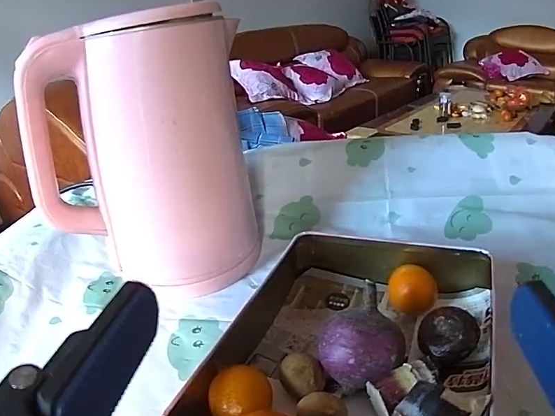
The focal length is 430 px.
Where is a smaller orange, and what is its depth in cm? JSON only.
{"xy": [412, 289], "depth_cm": 28.4}
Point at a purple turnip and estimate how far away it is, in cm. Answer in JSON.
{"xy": [362, 345], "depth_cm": 21.8}
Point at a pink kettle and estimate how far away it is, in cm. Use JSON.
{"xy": [175, 213], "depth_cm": 31.1}
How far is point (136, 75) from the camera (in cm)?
27.4
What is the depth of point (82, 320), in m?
0.287
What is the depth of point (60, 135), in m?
1.095
